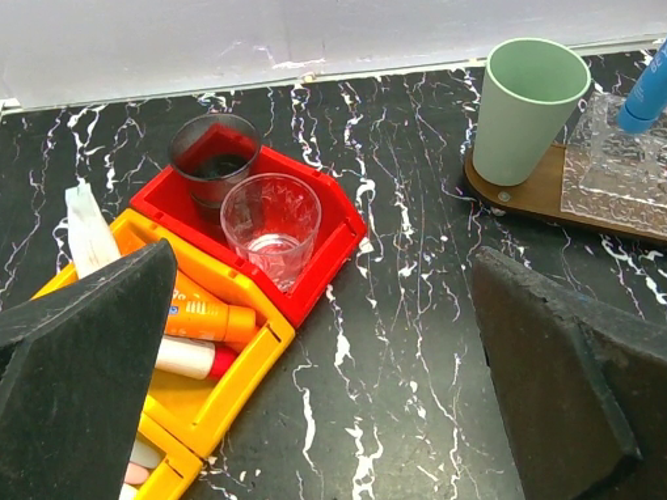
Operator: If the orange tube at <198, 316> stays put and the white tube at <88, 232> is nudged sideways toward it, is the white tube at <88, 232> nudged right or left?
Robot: right
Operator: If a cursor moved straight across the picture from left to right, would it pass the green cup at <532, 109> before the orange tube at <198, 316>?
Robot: no
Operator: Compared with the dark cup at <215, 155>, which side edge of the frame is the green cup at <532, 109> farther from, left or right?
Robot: left
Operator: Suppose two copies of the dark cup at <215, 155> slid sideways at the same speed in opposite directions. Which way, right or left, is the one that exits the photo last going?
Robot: right
